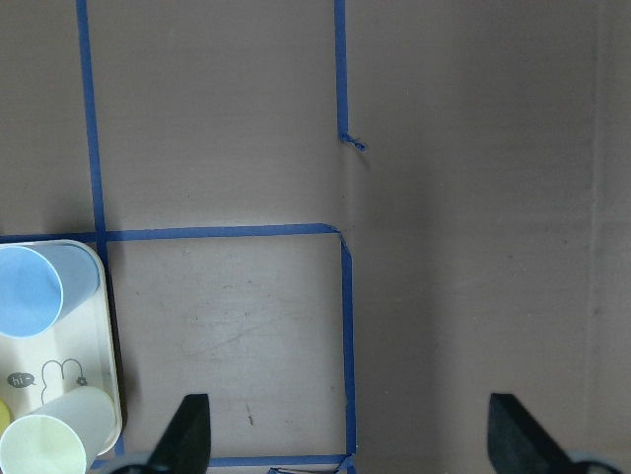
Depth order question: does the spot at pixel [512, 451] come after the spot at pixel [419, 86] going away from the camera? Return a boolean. False
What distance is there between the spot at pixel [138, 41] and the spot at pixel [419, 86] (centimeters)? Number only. 26.6
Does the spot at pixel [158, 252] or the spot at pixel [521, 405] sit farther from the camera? spot at pixel [158, 252]
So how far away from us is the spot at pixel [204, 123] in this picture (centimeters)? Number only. 43.6
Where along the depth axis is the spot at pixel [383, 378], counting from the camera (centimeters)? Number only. 46.2
